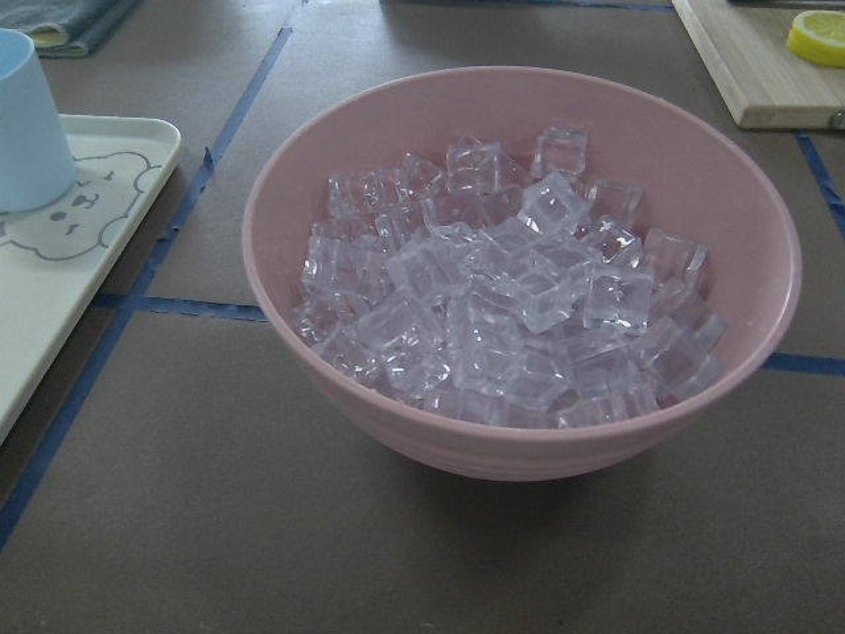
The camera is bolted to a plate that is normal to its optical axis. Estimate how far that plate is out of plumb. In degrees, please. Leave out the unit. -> 50
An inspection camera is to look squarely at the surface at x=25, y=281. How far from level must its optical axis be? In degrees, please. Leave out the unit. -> 89
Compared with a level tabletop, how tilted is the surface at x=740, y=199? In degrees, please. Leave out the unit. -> 78
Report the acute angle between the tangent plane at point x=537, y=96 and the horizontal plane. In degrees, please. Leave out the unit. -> 76
